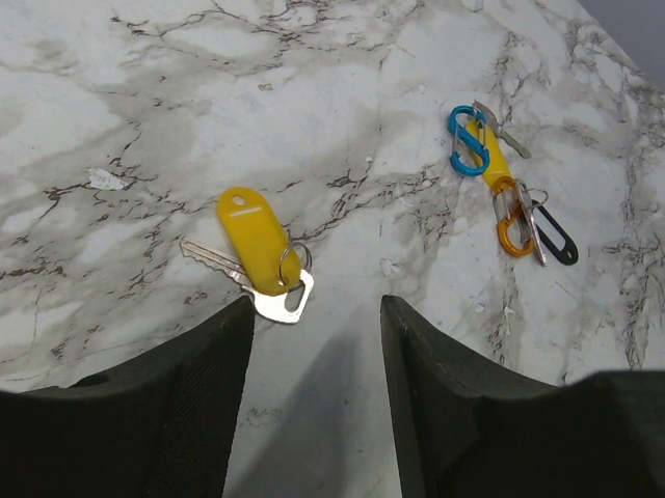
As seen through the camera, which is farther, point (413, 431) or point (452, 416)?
point (413, 431)

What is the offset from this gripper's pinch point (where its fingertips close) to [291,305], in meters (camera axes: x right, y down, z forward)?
(-0.011, 0.002, 0.012)

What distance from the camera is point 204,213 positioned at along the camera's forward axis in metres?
0.162

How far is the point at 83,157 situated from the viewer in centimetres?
15.0

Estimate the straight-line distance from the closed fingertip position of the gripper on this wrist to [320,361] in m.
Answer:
0.024

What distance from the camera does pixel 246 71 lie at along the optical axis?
200 mm

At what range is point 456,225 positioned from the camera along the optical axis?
0.219 m

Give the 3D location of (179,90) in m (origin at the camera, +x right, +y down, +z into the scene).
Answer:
(-0.070, -0.073, 0.179)

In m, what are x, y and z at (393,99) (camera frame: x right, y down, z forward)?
(0.034, -0.092, 0.239)

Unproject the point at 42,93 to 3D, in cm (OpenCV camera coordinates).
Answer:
(-11.2, -6.1, 15.3)

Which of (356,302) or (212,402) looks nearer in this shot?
(212,402)

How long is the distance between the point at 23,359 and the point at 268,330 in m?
0.076

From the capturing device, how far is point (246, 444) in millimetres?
135

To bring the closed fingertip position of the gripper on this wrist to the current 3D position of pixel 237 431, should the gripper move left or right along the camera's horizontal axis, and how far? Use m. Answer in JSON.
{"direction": "left", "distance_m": 0.026}

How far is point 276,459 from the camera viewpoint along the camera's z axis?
138mm

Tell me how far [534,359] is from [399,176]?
11.6 centimetres

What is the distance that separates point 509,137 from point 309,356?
0.209 m

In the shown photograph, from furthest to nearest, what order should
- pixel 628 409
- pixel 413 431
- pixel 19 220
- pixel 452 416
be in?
1. pixel 19 220
2. pixel 413 431
3. pixel 452 416
4. pixel 628 409

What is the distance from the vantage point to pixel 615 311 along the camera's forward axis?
0.817 ft

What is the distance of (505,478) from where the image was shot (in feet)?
0.169

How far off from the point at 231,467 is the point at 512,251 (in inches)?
6.98

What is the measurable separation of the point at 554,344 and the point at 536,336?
0.013 metres

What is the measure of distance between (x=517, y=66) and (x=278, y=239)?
0.271 meters

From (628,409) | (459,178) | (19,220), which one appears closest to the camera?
(628,409)

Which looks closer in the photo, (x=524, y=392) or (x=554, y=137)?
(x=524, y=392)

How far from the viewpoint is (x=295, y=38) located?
22.5 centimetres

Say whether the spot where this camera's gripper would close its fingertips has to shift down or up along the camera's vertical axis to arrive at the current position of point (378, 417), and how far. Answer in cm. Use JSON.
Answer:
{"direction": "down", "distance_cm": 4.5}
